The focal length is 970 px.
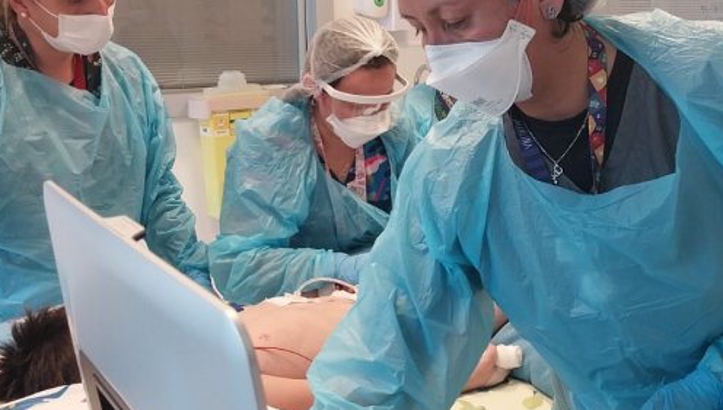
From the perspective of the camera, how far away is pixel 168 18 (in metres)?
3.28

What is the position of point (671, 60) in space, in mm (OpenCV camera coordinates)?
(358, -167, 1095)

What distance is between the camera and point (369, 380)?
1.18 m

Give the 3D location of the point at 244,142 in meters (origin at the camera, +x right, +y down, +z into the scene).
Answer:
(-0.28, -0.15, 2.41)

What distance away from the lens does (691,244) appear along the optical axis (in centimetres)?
108

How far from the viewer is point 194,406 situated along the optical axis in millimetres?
526

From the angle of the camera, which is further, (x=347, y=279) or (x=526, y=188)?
(x=347, y=279)

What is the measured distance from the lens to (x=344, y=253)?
2.50 m

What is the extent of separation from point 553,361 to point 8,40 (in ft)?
4.35

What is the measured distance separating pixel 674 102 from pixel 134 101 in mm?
1377

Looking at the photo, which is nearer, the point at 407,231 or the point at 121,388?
the point at 121,388

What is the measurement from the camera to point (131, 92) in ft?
7.11

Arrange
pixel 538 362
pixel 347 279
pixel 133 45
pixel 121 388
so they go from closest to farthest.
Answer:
pixel 121 388, pixel 538 362, pixel 347 279, pixel 133 45

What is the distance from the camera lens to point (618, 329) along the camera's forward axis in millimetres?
1121

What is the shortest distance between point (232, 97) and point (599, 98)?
87.2 inches

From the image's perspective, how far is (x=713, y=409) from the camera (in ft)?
3.47

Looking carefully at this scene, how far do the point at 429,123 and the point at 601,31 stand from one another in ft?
5.08

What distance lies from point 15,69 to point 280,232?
711 millimetres

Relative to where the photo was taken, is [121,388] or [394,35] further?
[394,35]

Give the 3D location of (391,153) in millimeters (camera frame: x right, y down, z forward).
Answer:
(78, -130, 2487)

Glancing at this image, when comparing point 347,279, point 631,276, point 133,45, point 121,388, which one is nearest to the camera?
point 121,388

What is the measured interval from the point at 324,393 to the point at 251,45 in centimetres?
248

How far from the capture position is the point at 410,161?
1.28 meters
